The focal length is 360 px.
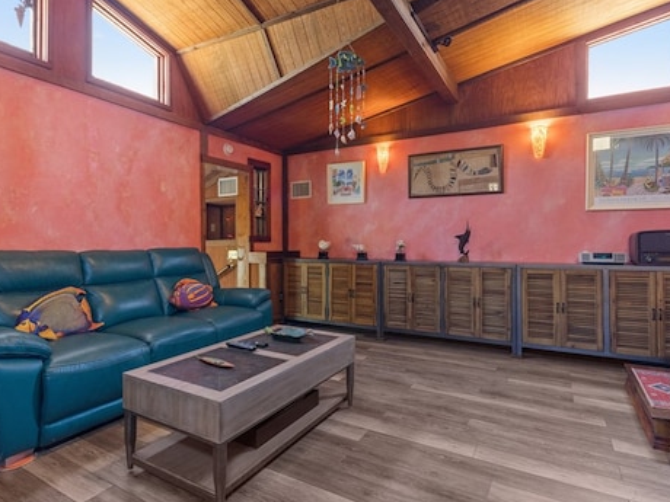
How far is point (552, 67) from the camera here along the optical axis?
12.6 feet

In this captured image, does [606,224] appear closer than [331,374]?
No

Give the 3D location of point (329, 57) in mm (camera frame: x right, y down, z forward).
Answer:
(-46, -1715, 3143)

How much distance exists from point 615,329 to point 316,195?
3672 millimetres

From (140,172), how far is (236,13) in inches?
68.5

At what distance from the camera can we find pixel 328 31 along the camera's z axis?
3.07 metres

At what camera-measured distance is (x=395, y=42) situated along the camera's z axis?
3176mm

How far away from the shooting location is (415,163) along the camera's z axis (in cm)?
453

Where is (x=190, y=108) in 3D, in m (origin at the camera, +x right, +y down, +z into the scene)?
(-1.63, -1.61, 3.99)

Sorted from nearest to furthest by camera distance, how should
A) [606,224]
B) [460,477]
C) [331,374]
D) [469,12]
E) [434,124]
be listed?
[460,477] < [331,374] < [469,12] < [606,224] < [434,124]

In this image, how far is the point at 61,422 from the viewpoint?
1926 millimetres

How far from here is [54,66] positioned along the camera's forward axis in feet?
9.26

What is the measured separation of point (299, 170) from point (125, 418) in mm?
4107

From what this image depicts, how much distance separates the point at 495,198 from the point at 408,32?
85.6 inches

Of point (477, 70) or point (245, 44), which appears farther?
point (477, 70)

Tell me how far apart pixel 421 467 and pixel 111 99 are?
3750mm

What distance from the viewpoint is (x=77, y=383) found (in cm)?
196

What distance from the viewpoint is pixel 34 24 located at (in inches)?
108

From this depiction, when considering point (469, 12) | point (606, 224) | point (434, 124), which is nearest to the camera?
point (469, 12)

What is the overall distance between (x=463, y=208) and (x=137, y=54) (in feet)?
12.7

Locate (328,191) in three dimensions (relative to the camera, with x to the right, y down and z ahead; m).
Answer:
(-0.09, -0.85, 5.09)

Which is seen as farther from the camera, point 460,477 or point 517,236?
point 517,236

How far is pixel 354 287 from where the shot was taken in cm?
436
